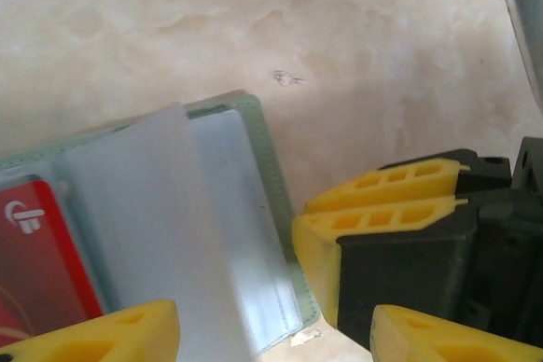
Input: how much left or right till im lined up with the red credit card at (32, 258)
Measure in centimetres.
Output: left: 7.4 cm
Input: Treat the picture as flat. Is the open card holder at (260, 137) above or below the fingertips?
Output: above
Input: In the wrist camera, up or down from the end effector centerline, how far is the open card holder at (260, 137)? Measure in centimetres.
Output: up: 2.3 cm
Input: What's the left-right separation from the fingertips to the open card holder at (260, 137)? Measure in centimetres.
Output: left: 0.6 cm
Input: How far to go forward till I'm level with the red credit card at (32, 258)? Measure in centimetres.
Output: 1.9 cm
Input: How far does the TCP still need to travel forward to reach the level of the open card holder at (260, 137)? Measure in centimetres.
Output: 7.7 cm
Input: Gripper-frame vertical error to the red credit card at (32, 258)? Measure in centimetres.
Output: up: 0.4 cm
